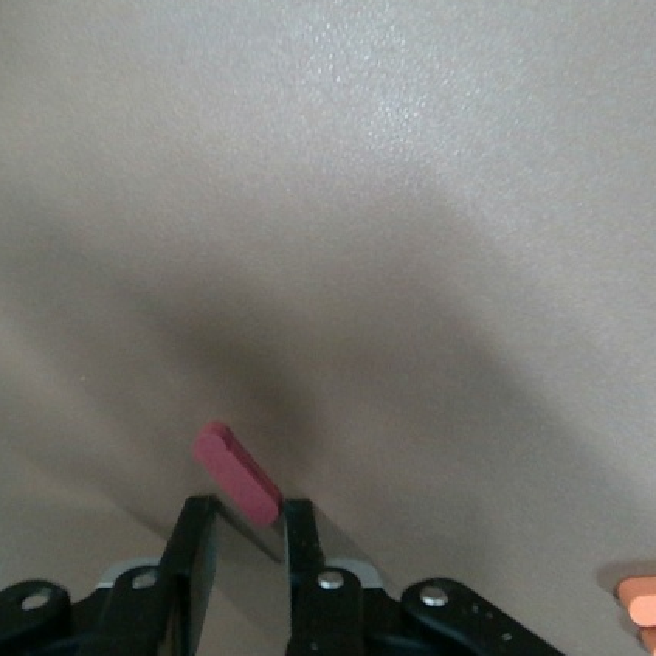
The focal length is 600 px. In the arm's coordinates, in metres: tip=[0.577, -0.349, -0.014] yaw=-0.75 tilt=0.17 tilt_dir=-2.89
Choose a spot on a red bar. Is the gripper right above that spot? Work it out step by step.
Red bar: at (234, 467)
Where the gripper would land: (250, 533)
Offset right in the picture ~ -0.001 m
Offset up in the picture ~ 0.025 m
Picture right, in the arm's axes = (cos(yaw), sin(yaw)) = (cos(-0.75), sin(-0.75)) = (0.732, -0.682)
Picture up, in the arm's axes = (-sin(yaw), cos(yaw)) = (0.682, 0.732)
Move = offset right * picture right + offset up * picture up = -0.001 * (0.732, -0.682) + 0.025 * (0.682, 0.732) = (0.016, 0.019) m
Goal = tip + move = (0.577, -0.349) + (0.016, 0.019) = (0.593, -0.330) m
Length of the move = sqrt(0.016**2 + 0.019**2) = 0.025 m
Lined up (within 0.02 m)? 0.025 >= 0.02, so no
